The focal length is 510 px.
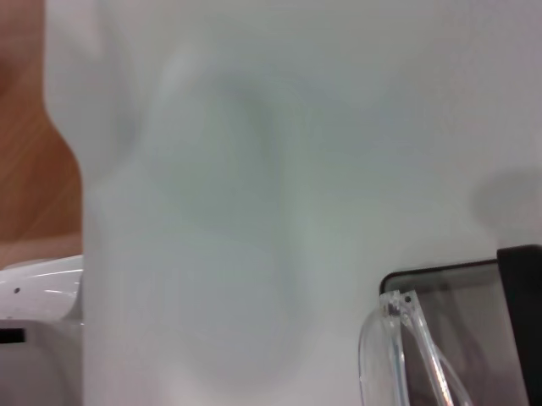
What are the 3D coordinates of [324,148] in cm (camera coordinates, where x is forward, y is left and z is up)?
(28.8, -2.7, 3.2)

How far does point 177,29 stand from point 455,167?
0.608 feet

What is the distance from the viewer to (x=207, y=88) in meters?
0.31

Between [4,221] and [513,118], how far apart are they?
0.71 meters

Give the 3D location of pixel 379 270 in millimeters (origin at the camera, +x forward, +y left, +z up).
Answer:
(269, -54, -34)

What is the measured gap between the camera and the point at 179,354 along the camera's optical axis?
10.77 inches

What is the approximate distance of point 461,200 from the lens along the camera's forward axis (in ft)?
0.89

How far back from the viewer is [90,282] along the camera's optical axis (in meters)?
0.29

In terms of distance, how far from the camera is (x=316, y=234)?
0.28 meters

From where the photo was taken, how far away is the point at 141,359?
275 mm

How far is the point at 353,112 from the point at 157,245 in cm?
13.3

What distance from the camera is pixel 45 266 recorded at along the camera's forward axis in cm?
57.4

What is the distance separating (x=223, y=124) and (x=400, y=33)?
117mm

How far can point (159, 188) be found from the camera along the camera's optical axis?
0.30m

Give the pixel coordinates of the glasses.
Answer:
(397, 310)
